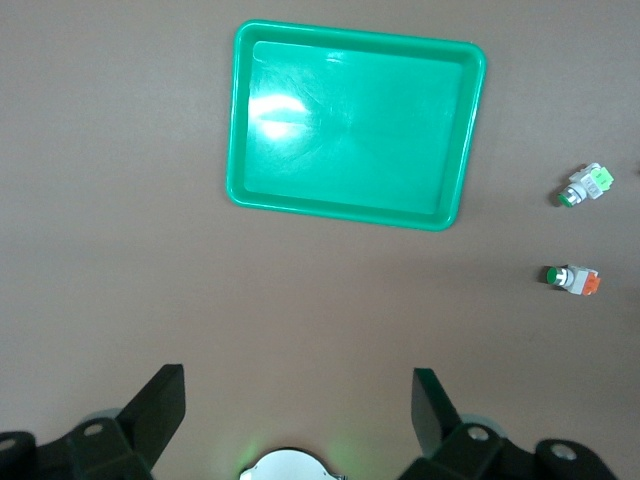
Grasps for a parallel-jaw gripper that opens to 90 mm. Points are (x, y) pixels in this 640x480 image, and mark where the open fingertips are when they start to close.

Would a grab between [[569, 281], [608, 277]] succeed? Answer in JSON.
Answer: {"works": false, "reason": "finger_hits_object"}

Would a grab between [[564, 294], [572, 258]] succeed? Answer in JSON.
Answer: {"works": true}

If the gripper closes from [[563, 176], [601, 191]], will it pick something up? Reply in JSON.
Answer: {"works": true}

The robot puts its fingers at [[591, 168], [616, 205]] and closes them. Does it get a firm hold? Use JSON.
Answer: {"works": false, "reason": "finger_hits_object"}

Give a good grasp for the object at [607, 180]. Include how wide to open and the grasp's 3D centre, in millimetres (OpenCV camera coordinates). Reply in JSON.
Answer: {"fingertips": [[565, 172], [593, 201]], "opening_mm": 59, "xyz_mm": [367, -82, 550]}

